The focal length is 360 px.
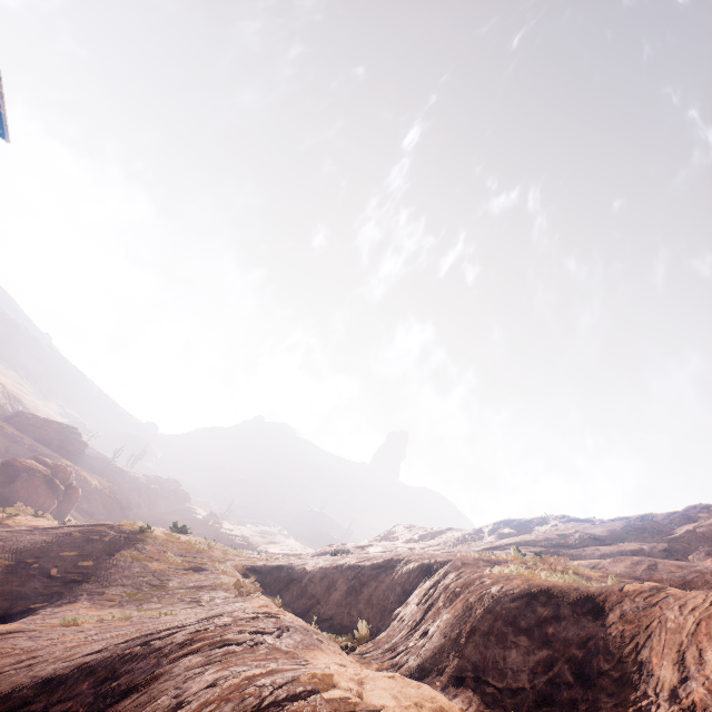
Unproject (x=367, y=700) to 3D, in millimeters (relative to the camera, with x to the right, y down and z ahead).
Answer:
(91, 2681, 2771)

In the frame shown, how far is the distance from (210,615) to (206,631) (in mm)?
1517

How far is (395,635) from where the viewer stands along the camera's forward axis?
879 centimetres

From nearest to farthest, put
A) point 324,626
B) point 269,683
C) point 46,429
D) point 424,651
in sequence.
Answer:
point 269,683 → point 424,651 → point 324,626 → point 46,429

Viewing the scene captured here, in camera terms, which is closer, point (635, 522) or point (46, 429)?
point (635, 522)

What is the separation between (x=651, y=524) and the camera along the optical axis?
77.3 ft

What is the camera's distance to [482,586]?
799cm

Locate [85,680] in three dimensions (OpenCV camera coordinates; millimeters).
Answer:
(-3341, 4000, 4391)

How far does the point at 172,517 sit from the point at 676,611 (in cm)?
7389

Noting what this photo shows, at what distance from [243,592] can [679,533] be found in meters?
24.4

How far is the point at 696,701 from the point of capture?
13.8 ft

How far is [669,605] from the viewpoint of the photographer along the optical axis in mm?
5867

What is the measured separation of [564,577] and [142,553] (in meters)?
15.7

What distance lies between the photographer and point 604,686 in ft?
17.0

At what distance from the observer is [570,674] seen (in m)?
5.59

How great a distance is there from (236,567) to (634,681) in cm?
1510

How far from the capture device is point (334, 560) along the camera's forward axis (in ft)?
53.5

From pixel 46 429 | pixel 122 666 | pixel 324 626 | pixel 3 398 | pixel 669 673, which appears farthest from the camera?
pixel 3 398

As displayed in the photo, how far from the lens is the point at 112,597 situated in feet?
37.6

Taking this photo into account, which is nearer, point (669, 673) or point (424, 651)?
point (669, 673)

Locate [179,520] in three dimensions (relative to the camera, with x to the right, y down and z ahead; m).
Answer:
(-31.56, 29.37, 63.72)

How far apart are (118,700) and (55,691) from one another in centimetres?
127

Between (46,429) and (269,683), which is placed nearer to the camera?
(269,683)
